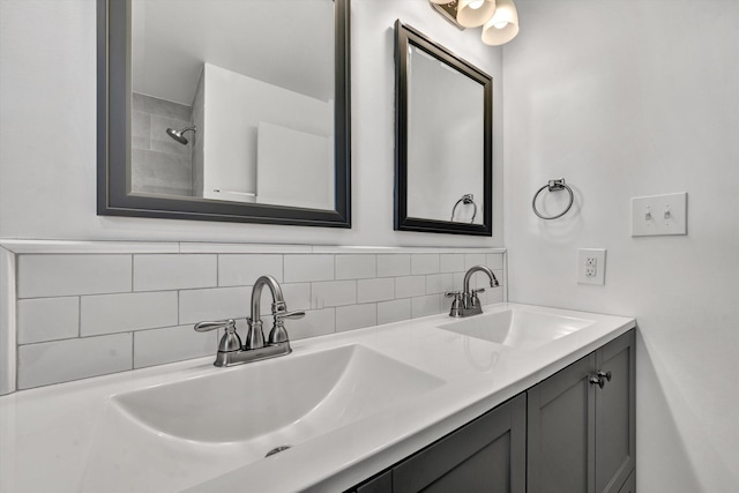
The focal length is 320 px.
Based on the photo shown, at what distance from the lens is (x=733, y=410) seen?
96 cm

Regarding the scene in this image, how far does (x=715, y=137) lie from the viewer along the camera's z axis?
99 cm

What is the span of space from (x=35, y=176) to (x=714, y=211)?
172 centimetres

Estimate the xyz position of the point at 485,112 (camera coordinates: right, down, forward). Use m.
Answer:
(0.53, -0.61, 1.47)

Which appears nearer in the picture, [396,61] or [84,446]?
[84,446]

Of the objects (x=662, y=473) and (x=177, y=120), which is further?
(x=662, y=473)

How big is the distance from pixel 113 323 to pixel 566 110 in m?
1.65

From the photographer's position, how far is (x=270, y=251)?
84 cm

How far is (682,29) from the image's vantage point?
41.7 inches

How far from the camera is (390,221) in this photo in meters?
1.13

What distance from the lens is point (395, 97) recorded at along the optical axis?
44.7 inches

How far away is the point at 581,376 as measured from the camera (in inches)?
32.5

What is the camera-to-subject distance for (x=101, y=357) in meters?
0.63

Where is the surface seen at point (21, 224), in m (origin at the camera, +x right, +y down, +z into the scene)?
(-0.63, -0.04, 0.58)

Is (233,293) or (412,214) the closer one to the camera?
(233,293)

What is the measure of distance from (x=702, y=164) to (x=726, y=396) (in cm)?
71

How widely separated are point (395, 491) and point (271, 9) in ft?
3.70

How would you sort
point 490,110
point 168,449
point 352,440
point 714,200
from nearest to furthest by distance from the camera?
point 352,440
point 168,449
point 714,200
point 490,110

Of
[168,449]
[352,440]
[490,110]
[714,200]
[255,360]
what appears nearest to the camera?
[352,440]

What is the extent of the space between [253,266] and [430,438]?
0.56m

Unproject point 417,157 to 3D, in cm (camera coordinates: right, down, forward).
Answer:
(18, -34, 122)

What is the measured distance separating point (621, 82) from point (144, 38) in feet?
4.92

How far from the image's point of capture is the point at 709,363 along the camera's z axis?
1.00 metres
